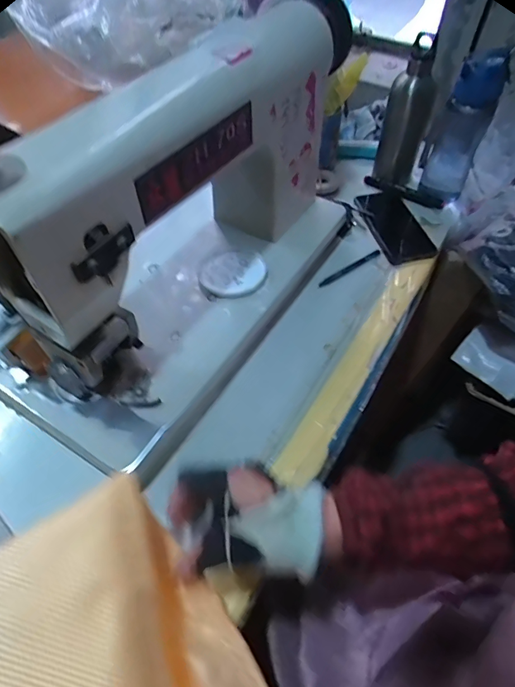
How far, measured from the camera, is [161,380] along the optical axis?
47.6cm

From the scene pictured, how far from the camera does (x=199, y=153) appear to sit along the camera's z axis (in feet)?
1.285

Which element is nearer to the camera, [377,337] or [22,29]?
[377,337]

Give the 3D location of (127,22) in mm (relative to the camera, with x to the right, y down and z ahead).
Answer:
(-263, -649, 865)

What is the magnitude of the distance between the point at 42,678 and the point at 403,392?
111.4 cm

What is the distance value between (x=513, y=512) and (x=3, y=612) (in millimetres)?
344

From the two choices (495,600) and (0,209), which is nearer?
(0,209)

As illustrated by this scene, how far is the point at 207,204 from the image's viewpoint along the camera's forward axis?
62.9cm

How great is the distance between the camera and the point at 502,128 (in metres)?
0.736

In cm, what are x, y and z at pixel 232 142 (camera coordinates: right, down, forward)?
(-2.5, -19.9, 42.3)

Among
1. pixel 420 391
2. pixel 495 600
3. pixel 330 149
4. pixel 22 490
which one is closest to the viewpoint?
pixel 495 600

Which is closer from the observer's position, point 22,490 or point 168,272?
point 22,490

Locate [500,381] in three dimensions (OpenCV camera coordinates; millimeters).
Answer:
(422, 66, 745)

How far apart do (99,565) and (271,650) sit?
310 mm

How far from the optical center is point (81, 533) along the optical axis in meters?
0.280

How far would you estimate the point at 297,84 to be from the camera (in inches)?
18.96

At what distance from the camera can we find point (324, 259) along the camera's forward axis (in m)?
0.658

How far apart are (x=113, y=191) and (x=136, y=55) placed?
77.3cm

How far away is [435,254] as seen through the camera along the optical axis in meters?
0.675

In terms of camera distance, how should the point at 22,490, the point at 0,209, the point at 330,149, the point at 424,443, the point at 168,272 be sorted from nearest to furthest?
the point at 0,209 < the point at 22,490 < the point at 168,272 < the point at 330,149 < the point at 424,443

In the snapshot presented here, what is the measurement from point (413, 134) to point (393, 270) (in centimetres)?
25.9

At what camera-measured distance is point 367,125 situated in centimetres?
84.9

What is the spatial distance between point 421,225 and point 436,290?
0.495ft
